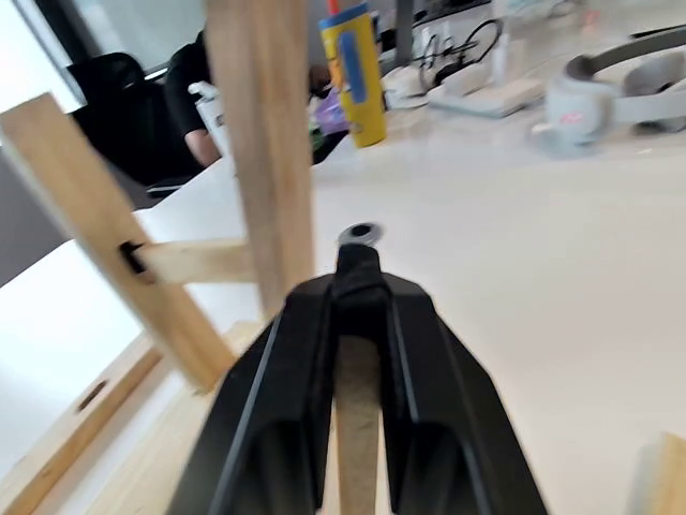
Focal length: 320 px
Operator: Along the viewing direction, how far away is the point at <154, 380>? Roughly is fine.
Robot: Depth: 31 cm.
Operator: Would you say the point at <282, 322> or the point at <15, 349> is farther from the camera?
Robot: The point at <15, 349> lies farther out.
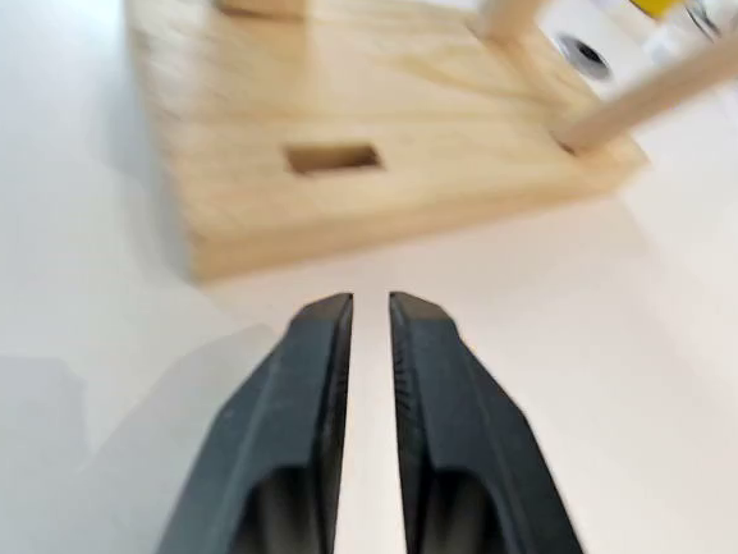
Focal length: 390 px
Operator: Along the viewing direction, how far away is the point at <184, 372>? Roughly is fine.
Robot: Depth: 11 cm.
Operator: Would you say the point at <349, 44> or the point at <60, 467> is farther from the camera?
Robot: The point at <349, 44> lies farther out.
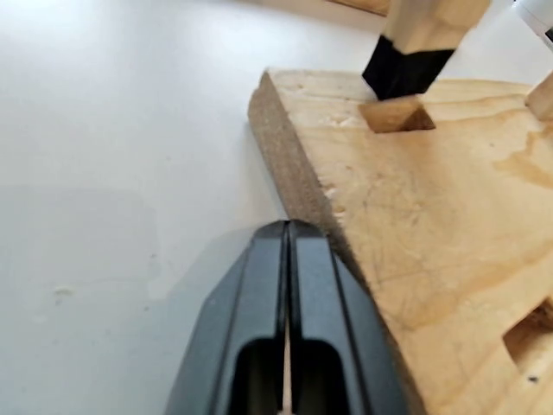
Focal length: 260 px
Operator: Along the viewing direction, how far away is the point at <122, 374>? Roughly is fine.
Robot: Depth: 8 cm.
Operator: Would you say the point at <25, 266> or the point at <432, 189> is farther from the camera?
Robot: The point at <432, 189> lies farther out.
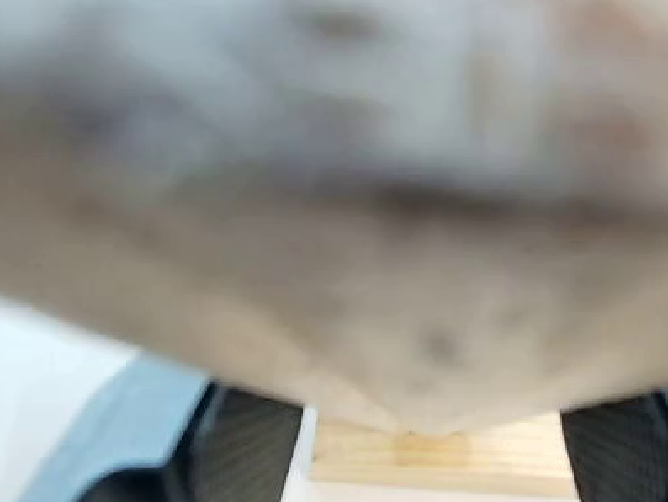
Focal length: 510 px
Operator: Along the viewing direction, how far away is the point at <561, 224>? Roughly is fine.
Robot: Depth: 6 cm.
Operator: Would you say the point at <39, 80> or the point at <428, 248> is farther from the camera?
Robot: The point at <39, 80> lies farther out.
